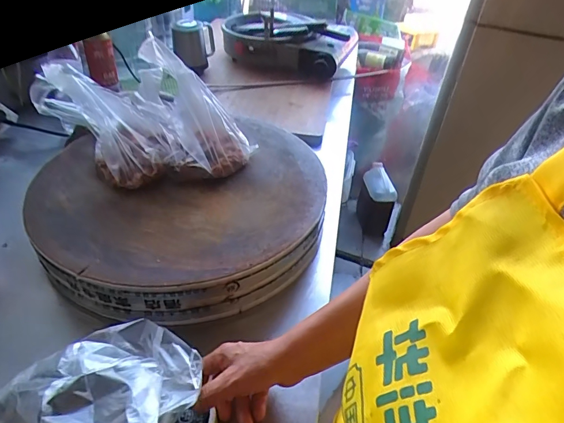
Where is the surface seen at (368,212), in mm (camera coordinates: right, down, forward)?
(395, 7, 1849)

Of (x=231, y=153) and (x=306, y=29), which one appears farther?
(x=306, y=29)

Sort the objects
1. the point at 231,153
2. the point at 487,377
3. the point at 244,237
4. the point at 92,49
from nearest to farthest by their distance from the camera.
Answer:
the point at 487,377 → the point at 244,237 → the point at 231,153 → the point at 92,49

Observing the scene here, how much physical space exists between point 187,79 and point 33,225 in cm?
29.6

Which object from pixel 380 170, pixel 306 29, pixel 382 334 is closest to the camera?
pixel 382 334

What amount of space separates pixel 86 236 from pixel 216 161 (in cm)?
22.6

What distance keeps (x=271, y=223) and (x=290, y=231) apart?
32 millimetres

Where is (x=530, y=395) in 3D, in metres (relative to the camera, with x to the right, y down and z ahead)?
(0.089, 0.066, 0.145)

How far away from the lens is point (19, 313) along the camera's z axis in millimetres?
555

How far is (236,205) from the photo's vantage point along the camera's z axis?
0.615m

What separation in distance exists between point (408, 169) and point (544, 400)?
7.383ft

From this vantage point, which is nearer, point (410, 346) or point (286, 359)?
point (410, 346)

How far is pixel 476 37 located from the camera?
131.0 centimetres

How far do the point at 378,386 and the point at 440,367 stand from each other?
3.5cm

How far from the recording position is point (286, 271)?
1.888 feet

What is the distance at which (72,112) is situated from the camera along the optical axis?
1.897 feet

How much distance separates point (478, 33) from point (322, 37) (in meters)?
0.505

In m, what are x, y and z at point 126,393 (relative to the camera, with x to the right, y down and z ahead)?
(-0.139, 0.163, 0.362)

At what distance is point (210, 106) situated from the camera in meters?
0.636

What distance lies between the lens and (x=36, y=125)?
0.806 meters

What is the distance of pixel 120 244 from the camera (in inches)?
20.99

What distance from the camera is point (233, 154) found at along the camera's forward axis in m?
0.691
